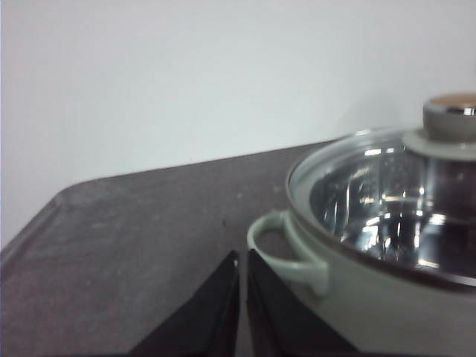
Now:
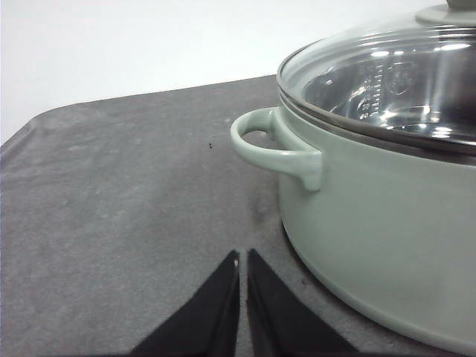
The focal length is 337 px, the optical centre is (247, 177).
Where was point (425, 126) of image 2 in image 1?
[421, 213]
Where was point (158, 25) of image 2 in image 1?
[177, 109]
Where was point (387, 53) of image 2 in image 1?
[381, 150]
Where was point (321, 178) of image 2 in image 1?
[328, 286]
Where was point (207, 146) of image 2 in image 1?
[221, 223]
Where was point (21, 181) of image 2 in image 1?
[48, 260]
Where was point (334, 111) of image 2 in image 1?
[337, 206]
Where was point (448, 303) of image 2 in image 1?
out of view
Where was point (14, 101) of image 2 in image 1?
[42, 177]
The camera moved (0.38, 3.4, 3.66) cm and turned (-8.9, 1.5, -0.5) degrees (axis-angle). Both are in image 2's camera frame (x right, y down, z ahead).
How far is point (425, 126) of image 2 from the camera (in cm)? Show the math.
Same point in image 1: (421, 213)
Lens distortion: small
Without the rotation = (421, 213) rotated by (8.9, -1.5, 0.5) degrees = (409, 162)
Shift in y = 162 - 126 = 36 px
Pixels from centre = 162 - 177 = -15 px
Depth = (focal length · move down - pixels from centre · move ahead) / shift = (337 · 3.4 - (-15) · 3.66) / 36 = (1145.8 - (-54.9)) / 36 = 1200.7 / 36 = 33.4 cm
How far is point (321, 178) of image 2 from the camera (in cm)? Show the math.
Same point in image 1: (328, 286)
Lens distortion: small
Without the rotation = (328, 286) rotated by (8.9, -1.5, 0.5) degrees = (315, 231)
Shift in y = 231 - 178 = 53 px
Pixels from centre = 231 - 177 = 54 px
Depth = (focal length · move down - pixels from centre · move ahead) / shift = (337 · 3.4 - 54 · 3.66) / 53 = (1145.8 - 197.64) / 53 = 948.16 / 53 = 17.9 cm
